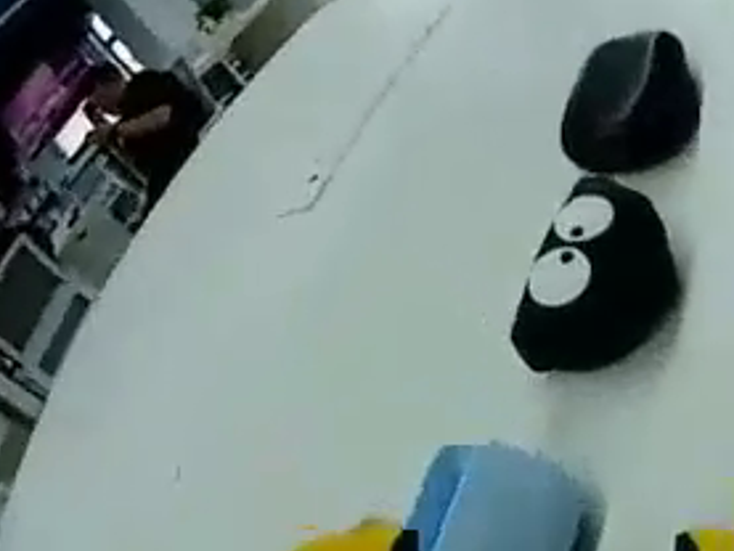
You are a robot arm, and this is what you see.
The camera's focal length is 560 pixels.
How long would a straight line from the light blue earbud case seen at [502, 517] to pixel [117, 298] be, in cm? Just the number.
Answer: 72.5
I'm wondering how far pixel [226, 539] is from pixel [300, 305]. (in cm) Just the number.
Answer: 14.5
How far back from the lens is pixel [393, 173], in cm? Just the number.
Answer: 36.8
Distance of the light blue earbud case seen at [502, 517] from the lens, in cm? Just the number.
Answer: 13.9
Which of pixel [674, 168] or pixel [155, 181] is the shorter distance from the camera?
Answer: pixel [674, 168]
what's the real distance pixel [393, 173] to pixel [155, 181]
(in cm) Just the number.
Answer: 247.9
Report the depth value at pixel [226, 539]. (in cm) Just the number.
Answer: 26.4
